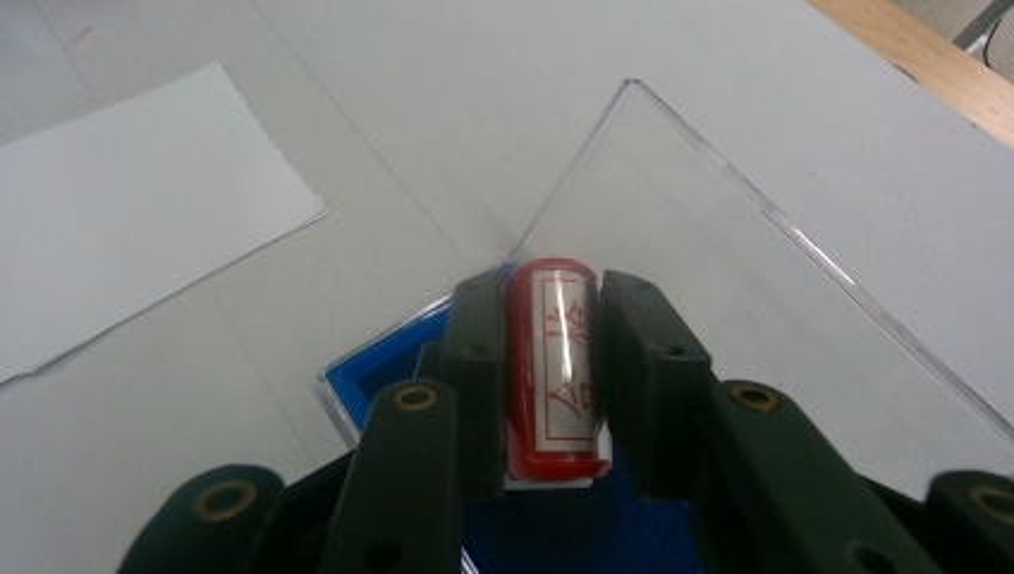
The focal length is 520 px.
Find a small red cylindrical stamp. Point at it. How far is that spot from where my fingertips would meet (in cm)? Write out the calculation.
Where the fingertips would meet: at (547, 316), depth: about 11.2 cm
Small red cylindrical stamp: at (551, 297), depth: about 9.6 cm
Forward = object depth - fingertip depth = 9.6 - 11.2 = -1.6 cm
Right of the fingertips: about -0.1 cm
Down from the fingertips: about -0.4 cm
Straight-line distance = sqrt(forward^2 + right^2 + down^2) = sqrt((-1.6)^2 + (-0.1)^2 + (-0.4)^2) = 1.7 cm
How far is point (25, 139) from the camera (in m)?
0.226
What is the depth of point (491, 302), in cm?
9.5
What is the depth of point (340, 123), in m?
0.250
